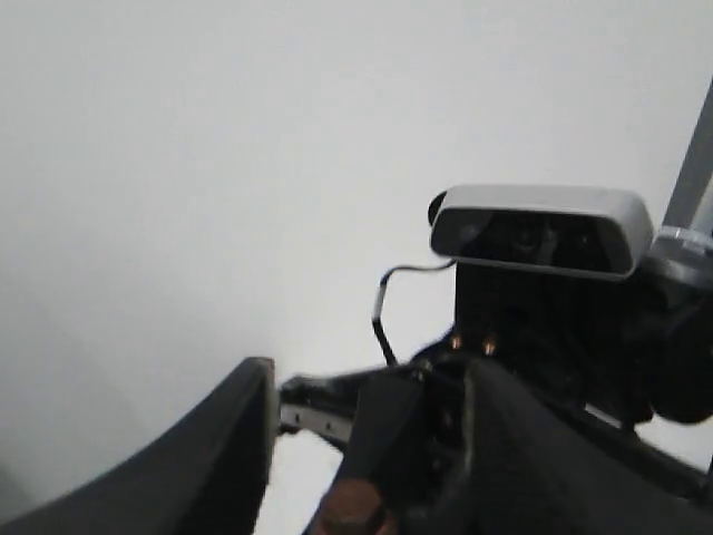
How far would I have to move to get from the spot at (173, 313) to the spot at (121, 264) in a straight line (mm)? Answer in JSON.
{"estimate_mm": 110}
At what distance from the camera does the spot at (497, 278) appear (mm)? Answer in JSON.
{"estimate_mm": 199}
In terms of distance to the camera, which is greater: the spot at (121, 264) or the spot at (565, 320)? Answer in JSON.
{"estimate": "spot at (121, 264)"}
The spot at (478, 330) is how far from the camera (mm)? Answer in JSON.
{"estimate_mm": 199}
